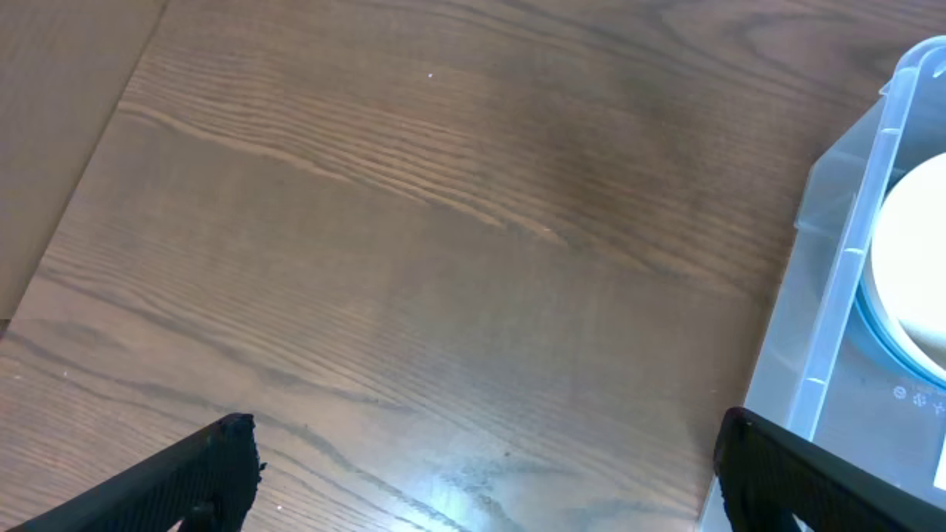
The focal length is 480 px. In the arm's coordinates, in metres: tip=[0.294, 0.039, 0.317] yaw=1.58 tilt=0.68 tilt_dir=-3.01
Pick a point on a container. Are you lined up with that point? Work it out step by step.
Container: at (859, 423)
Where the gripper would land if lowered vertically: (510, 388)
Gap right in the picture ≈ 0.277 m
Gap up in the picture ≈ -0.024 m
Picture right, in the arm's axes = (cos(yaw), sin(yaw)) = (cos(1.58), sin(1.58)) = (-0.009, 1.000)
Picture up, in the arm's axes = (-sin(yaw), cos(yaw)) = (-1.000, -0.009)
Move = gap right · picture right + gap up · picture up = 0.277 · (-0.009, 1.000) + (-0.024) · (-1.000, -0.009) = (0.022, 0.277) m
Goal = tip + move = (0.294, 0.039) + (0.022, 0.277) = (0.316, 0.316) m
Distance to move = √(0.022² + 0.277²) = 0.278 m
Lined up (within 0.02 m)? 0.278 ≥ 0.02, so no
